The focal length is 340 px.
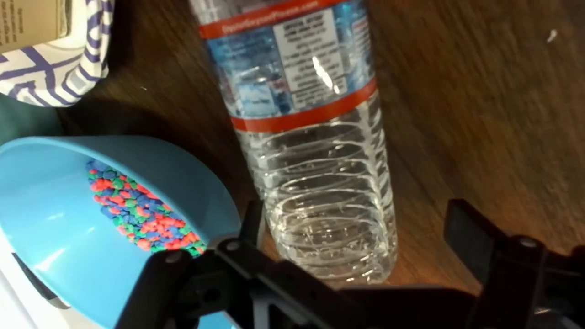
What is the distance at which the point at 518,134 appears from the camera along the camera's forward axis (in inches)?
6.09

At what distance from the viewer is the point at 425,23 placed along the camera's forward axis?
0.14 metres

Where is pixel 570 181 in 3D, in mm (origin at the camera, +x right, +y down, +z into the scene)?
(129, 7, 157)

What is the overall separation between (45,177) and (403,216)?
23.6 centimetres

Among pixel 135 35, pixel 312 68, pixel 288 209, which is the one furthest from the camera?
pixel 135 35

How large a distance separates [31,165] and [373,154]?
0.21 meters

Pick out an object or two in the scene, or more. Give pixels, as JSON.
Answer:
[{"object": "water bottle", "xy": [313, 137]}]

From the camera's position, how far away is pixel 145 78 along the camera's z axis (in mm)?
211

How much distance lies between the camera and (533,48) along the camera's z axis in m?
0.14

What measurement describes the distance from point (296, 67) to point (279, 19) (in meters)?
0.02

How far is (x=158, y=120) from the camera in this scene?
225 mm

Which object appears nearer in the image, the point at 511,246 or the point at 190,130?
the point at 511,246

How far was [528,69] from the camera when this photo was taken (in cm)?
14.0

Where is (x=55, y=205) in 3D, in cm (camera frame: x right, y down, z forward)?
(-17.8, 2.9, 25.0)

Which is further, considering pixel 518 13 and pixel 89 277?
pixel 89 277

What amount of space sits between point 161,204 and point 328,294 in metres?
0.19

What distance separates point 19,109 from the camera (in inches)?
8.73

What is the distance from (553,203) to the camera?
165 mm
